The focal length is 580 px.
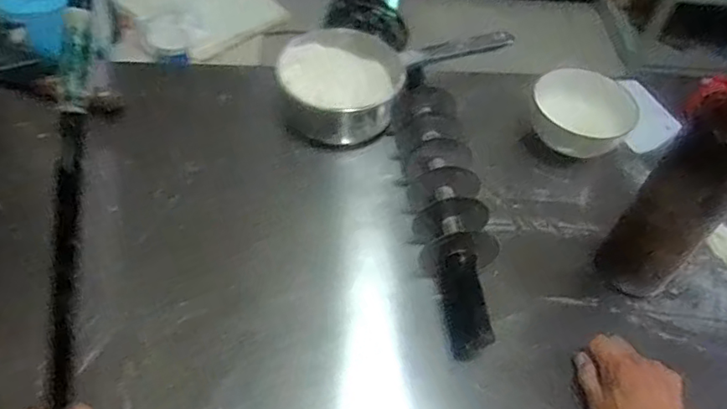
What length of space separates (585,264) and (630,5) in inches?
78.39

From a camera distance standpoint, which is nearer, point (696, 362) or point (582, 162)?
point (696, 362)

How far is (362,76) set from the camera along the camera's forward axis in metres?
0.796

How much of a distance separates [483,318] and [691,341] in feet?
0.804

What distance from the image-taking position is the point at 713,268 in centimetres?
68.9

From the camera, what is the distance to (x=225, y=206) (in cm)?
81.2

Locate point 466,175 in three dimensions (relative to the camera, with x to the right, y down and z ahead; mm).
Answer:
(120, -34, 675)

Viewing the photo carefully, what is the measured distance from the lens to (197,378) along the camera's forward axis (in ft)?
1.814

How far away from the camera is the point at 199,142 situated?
2.771ft

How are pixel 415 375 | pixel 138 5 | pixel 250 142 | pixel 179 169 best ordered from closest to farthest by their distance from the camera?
pixel 415 375, pixel 179 169, pixel 250 142, pixel 138 5

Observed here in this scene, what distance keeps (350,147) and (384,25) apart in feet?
5.445

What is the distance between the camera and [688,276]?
0.674 metres

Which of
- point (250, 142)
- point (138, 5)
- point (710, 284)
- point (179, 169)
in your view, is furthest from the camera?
point (138, 5)

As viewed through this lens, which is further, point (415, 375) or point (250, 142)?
point (250, 142)

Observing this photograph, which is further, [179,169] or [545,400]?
[179,169]

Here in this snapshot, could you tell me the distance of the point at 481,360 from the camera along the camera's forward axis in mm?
579

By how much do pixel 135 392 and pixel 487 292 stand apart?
1.194 ft

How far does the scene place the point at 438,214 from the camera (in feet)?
2.124

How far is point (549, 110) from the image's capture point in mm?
753

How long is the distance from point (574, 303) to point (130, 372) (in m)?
0.472

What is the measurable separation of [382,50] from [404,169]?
19.6 cm

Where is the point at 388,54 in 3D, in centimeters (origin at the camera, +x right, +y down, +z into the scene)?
(3.4, -20.7, 79.9)

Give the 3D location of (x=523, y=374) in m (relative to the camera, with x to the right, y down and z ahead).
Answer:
(0.161, 0.170, 0.577)
